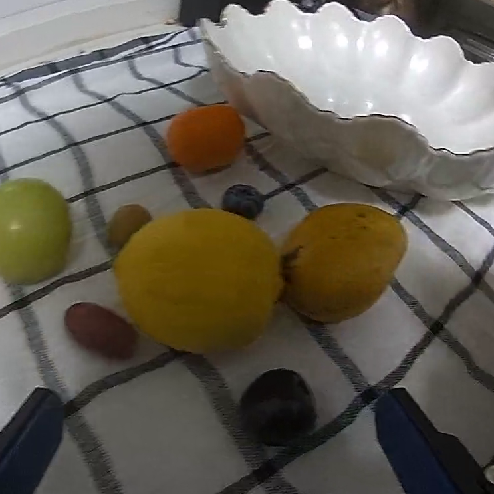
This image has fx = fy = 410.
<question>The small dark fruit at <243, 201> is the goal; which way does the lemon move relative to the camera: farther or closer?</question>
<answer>farther</answer>
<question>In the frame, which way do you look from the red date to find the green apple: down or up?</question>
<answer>up</answer>
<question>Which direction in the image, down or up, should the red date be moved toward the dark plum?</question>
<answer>down</answer>
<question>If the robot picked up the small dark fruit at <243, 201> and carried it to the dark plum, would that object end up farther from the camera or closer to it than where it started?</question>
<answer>closer</answer>
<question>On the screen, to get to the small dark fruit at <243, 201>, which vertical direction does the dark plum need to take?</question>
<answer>up</answer>
